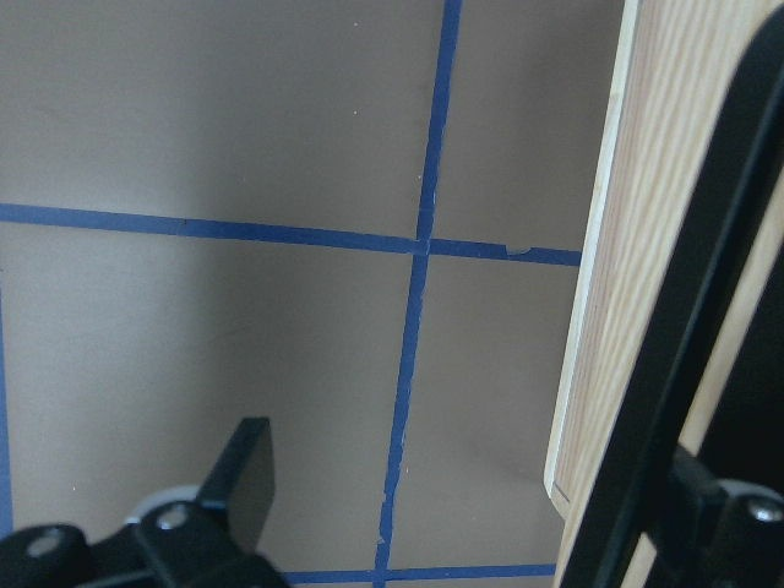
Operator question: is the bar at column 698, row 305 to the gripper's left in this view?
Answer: No
